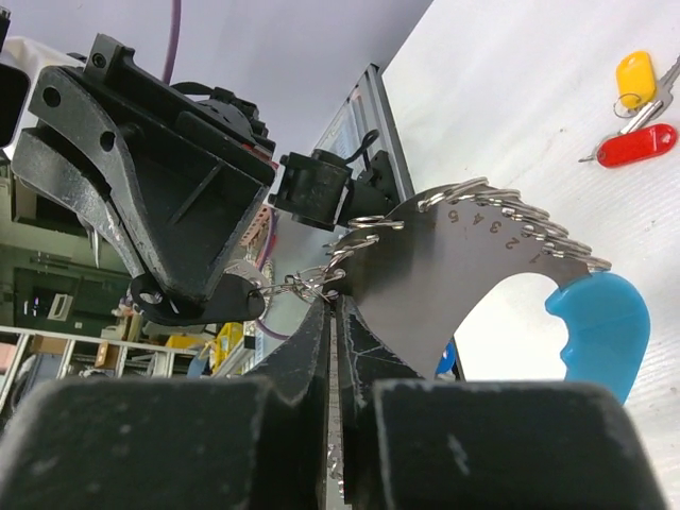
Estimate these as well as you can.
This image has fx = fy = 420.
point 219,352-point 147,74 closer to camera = point 147,74
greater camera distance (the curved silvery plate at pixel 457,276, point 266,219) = point 266,219
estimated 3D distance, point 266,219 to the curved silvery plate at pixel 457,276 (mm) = 833
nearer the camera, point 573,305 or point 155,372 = point 573,305
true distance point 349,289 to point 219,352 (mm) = 3268
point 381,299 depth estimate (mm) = 168
